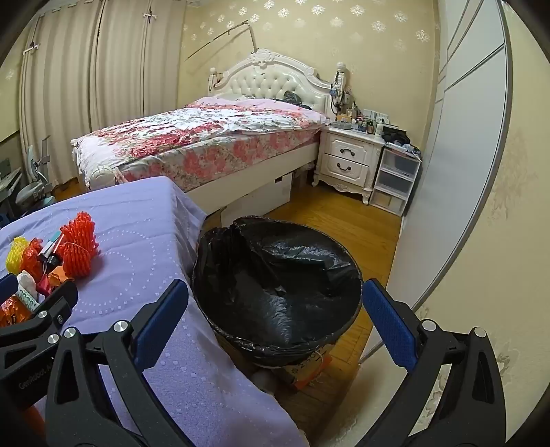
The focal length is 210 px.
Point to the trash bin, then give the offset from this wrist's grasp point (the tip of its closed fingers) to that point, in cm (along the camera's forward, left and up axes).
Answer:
[275,282], offset (29.0, 0.1, -8.6)

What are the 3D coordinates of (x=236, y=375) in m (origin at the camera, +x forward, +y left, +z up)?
(0.190, 0.044, -0.174)

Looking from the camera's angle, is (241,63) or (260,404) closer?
(260,404)

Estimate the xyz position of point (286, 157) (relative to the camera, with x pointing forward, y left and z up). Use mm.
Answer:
(1391, -69, 434)

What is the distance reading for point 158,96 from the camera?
2358 millimetres

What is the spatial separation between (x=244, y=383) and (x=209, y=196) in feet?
2.902

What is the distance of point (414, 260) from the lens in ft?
2.092

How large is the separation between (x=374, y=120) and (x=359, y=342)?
1.853 metres

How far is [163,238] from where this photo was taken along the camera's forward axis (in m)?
0.252

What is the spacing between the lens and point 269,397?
7.04 inches

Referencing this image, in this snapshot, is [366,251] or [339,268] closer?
[339,268]

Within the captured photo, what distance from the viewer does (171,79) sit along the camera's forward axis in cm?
238.7

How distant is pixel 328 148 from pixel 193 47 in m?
2.752

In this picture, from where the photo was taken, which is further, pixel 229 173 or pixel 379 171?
pixel 379 171

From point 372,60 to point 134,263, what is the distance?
228.1cm

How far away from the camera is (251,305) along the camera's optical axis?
387 millimetres

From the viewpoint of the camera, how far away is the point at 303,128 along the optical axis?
137.1 centimetres

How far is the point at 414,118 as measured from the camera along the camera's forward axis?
4.872 feet
